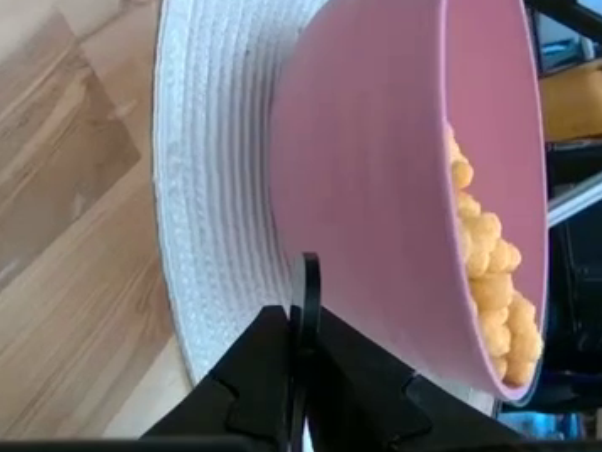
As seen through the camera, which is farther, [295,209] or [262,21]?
[262,21]

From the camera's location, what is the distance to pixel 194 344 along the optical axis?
0.504 feet

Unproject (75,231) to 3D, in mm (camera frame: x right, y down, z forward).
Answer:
(-53, 1, 122)

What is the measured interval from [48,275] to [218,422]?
0.072m

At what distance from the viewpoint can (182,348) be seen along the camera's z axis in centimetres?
15.1

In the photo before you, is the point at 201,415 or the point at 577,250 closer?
the point at 201,415

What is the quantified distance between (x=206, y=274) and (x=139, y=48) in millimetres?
66

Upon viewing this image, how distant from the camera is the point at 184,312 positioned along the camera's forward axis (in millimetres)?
151

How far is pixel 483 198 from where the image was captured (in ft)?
0.818

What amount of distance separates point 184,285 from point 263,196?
4.9 cm

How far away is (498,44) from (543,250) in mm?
86

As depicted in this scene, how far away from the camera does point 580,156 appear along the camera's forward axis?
27.83 inches

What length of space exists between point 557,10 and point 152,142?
60.1 centimetres

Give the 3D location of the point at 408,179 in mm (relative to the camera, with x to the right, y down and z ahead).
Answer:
(23, -10, 124)

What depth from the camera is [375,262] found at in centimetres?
13.8

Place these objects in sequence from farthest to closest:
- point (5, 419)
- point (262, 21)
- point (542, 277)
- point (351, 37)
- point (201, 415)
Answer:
1. point (542, 277)
2. point (262, 21)
3. point (351, 37)
4. point (5, 419)
5. point (201, 415)

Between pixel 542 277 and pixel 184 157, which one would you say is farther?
pixel 542 277

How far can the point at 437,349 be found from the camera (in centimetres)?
14.2

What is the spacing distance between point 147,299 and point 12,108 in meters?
0.058

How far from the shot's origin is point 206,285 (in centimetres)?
15.9

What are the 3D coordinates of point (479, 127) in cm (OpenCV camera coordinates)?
(7.6, -4.2, 24.5)

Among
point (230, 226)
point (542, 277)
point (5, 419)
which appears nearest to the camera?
point (5, 419)

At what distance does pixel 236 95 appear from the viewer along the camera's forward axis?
0.581 feet
